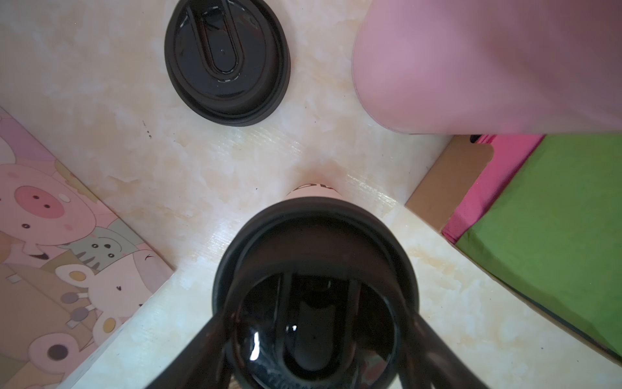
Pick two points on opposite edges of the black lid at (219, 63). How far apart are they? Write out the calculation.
Physical size ≈ 8.5 cm
Edge pixels: (166, 63), (289, 63)
Size in the image = 289 − 166 = 123 px
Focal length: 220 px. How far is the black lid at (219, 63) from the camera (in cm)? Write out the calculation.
Depth = focal length × physical size / size in the image = 220 × 8.5 / 123 = 15.2 cm
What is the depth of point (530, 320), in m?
0.227
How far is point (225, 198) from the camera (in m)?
0.197
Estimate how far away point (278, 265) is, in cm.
7.2
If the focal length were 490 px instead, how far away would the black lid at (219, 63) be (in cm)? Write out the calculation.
Depth = focal length × physical size / size in the image = 490 × 8.5 / 123 = 33.9 cm
